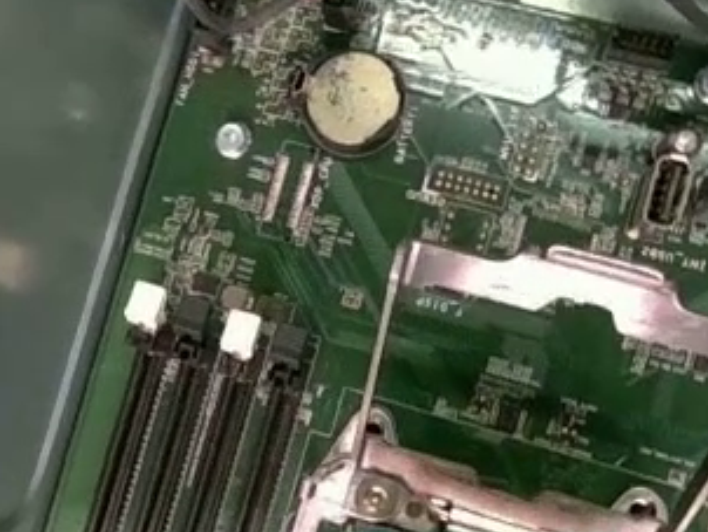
Report the depth value at the spot at pixel (15, 467).
A: 4.9 centimetres B: 9.4 centimetres C: 18.1 centimetres D: 34.9 centimetres
C: 18.1 centimetres
Check whether the spot at pixel (78, 301) lies at a greater depth than the spot at pixel (48, 125).
A: No B: Yes
B: Yes
Tell me if the spot at pixel (153, 120) is nearer to the camera than 30 centimetres.
A: Yes B: No
A: Yes
How far away does the spot at pixel (247, 460) sit from the point where this was shot?
A: 42.1 centimetres B: 19.4 centimetres C: 9.0 centimetres
B: 19.4 centimetres
